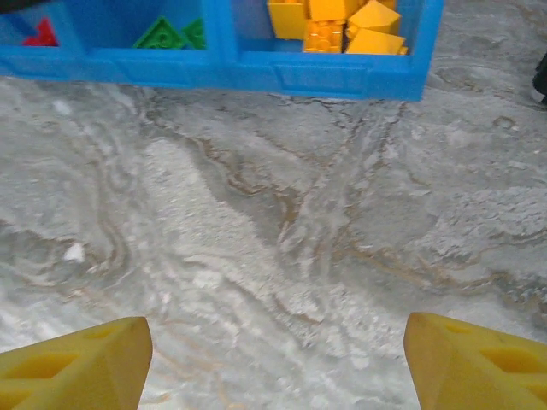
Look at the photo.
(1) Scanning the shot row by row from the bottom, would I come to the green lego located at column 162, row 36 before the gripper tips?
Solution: no
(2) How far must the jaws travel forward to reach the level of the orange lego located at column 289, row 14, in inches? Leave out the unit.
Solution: 10.5
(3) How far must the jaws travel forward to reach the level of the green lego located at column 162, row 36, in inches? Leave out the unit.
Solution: 11.9
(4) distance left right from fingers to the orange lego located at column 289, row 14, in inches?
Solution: 0.5 to the right
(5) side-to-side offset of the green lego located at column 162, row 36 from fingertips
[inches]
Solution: 4.4 to the left
